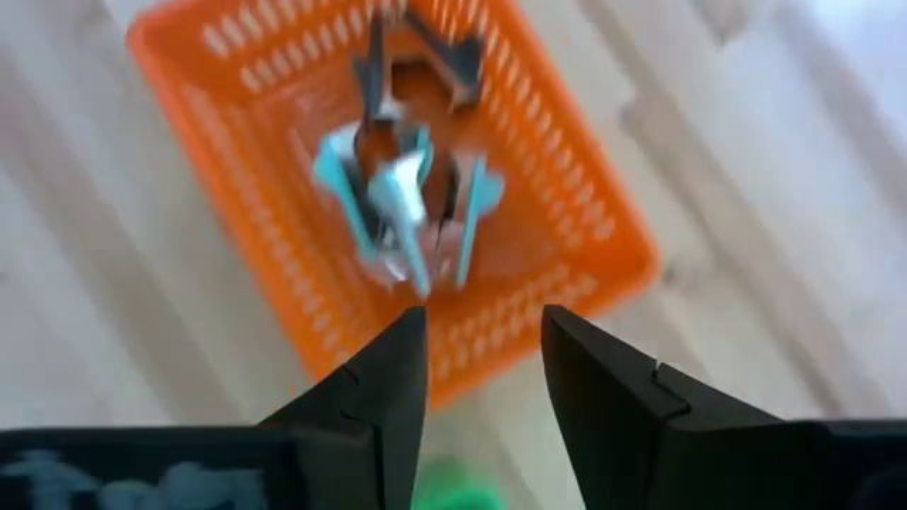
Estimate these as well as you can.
Input: Does the TCP fall short of the orange basket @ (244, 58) after 2 inches along its heading? Answer yes or no.
Output: yes
Input: The orange basket sits on which side of the fingers, left or right?
Output: Left.
